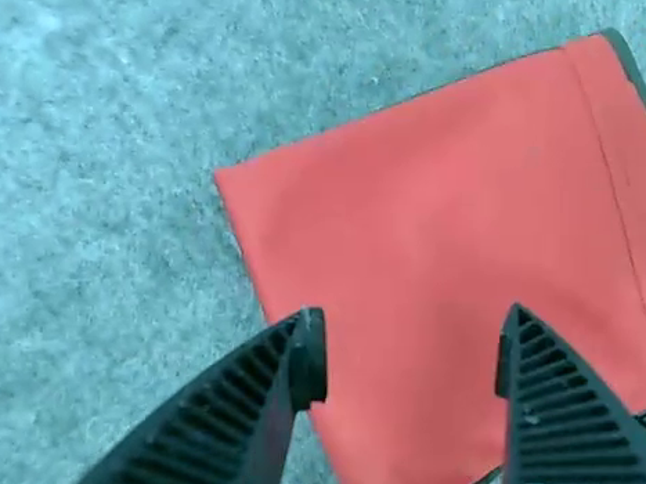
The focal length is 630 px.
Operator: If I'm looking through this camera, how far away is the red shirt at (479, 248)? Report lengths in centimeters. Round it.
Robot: 25
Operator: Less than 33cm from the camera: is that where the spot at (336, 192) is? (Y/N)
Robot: Y
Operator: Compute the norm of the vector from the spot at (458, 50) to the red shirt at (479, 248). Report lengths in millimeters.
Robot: 94
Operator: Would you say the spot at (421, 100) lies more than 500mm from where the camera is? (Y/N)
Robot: N
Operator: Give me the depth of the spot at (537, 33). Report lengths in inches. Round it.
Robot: 11
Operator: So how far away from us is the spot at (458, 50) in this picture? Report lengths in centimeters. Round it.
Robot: 28
